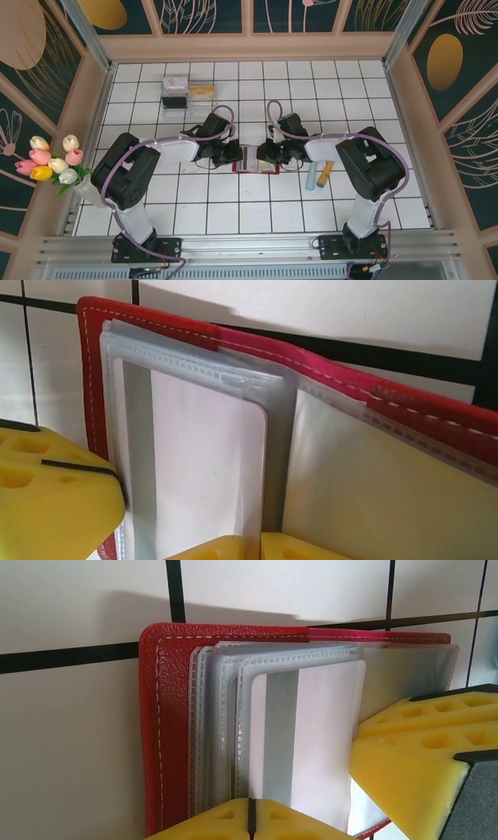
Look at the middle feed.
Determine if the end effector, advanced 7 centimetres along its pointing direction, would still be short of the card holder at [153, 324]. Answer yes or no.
No.
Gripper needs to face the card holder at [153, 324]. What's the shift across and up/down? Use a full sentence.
The lateral and vertical move bringing the gripper in line with the card holder at [153, 324] is 2.6 centimetres left and 4.4 centimetres up.
